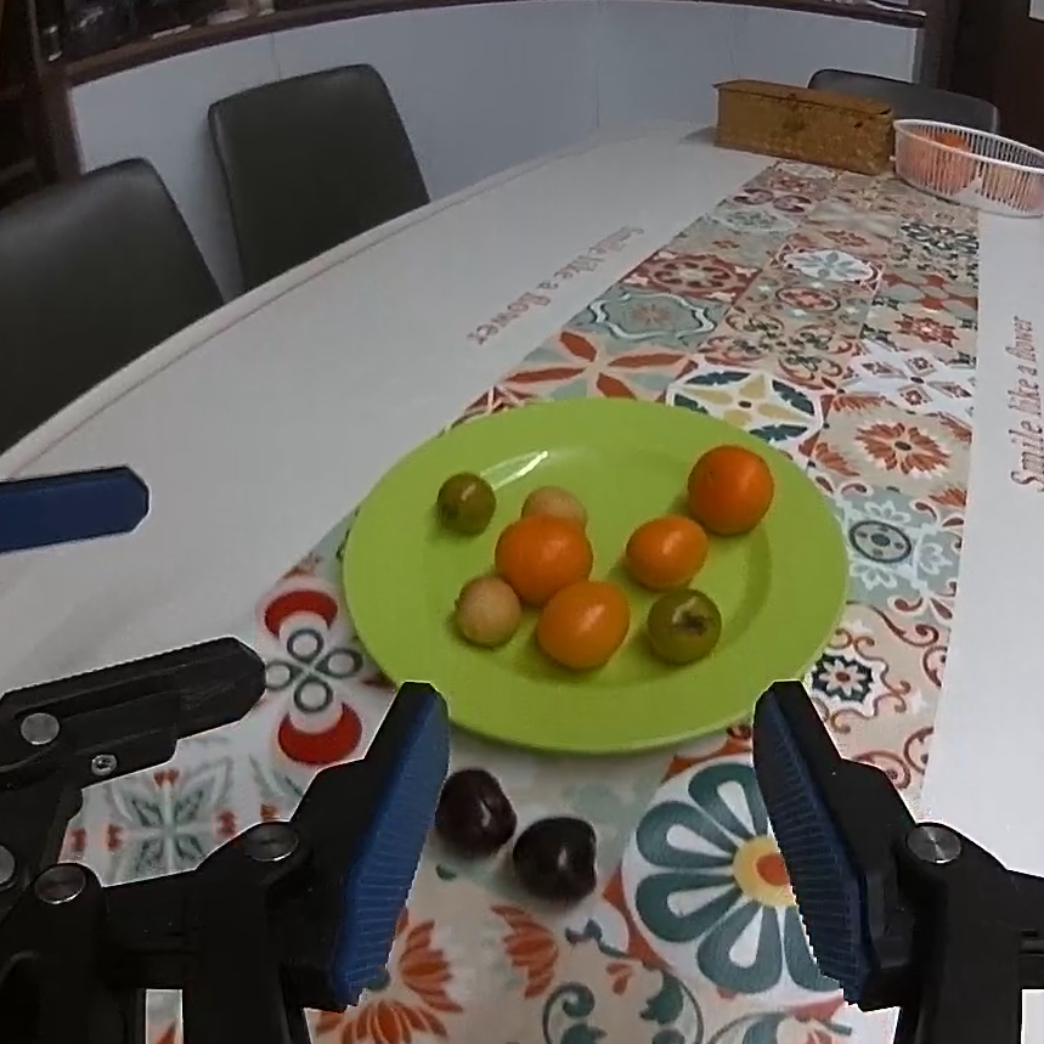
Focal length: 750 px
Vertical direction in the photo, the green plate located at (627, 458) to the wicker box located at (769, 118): up.
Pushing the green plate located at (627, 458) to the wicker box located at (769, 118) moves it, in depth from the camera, farther
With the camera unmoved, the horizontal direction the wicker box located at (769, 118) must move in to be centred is left.
